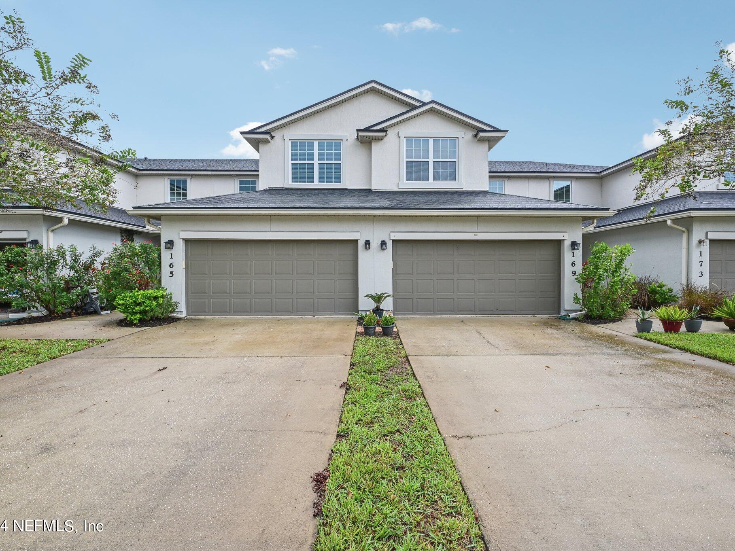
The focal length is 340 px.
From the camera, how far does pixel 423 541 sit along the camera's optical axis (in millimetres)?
1885

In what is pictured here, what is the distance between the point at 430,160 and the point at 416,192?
133 centimetres

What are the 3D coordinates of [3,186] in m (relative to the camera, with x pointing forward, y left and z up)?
(5.08, 5.35, 1.32)

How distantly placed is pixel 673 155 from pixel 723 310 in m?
4.40

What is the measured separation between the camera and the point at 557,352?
5820 millimetres

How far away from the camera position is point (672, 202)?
36.6 ft

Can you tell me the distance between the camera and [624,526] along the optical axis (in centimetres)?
199

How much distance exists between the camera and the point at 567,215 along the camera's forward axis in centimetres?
926

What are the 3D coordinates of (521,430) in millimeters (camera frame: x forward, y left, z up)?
(3154, -1458, -1463)

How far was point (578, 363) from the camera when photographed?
516cm

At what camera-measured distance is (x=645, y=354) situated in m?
5.63

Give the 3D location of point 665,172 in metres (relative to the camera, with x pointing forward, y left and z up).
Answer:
(5.87, -5.32, 1.84)

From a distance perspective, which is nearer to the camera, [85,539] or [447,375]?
[85,539]

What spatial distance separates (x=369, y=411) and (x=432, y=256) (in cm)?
661

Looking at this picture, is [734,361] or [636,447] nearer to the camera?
[636,447]

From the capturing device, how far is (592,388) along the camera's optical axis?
413 centimetres

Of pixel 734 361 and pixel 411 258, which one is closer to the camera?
pixel 734 361

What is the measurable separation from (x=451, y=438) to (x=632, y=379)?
317cm

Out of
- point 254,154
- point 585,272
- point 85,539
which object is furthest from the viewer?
point 254,154

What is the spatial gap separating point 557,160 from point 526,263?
1437 cm

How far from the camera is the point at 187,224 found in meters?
9.49

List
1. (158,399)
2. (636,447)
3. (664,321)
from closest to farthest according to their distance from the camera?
(636,447), (158,399), (664,321)

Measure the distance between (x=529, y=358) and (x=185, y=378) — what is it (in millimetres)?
5212
